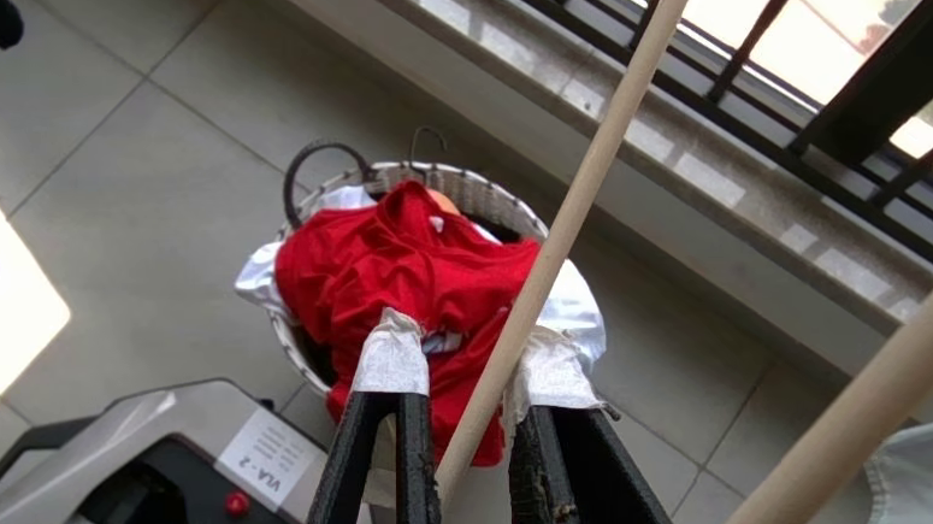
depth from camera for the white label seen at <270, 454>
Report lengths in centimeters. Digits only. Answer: 99.7
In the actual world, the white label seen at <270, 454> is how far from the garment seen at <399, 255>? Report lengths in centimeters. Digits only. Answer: 30.0
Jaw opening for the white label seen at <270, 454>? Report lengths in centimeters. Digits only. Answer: 10.1
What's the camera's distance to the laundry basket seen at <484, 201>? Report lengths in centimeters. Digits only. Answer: 101.1
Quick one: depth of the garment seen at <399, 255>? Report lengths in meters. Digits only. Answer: 0.929
